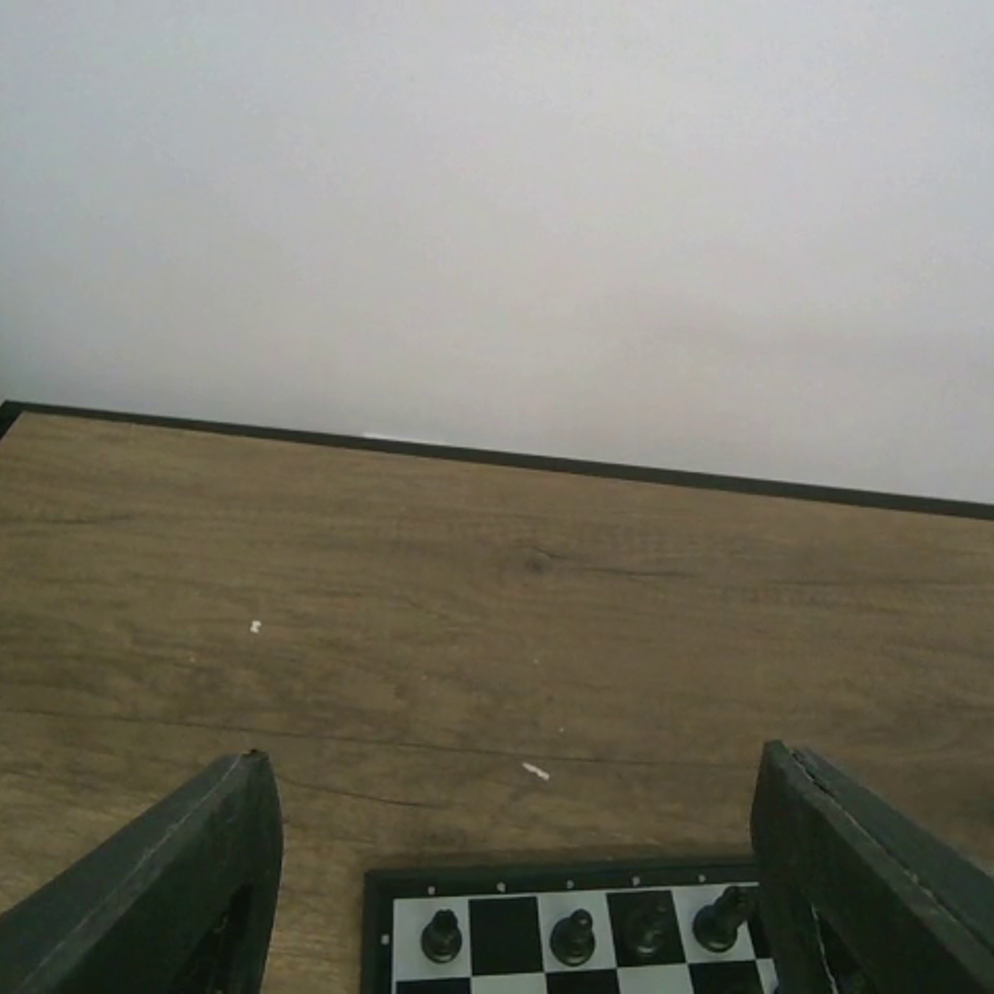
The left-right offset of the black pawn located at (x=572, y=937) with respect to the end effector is 2.5 cm right.
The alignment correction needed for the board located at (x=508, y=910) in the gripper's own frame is 0.3 cm left and 24.4 cm down.
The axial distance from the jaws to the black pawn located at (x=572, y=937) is 16.6 cm.
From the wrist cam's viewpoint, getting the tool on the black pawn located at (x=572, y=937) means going down.
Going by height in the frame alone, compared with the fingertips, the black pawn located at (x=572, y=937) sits lower.
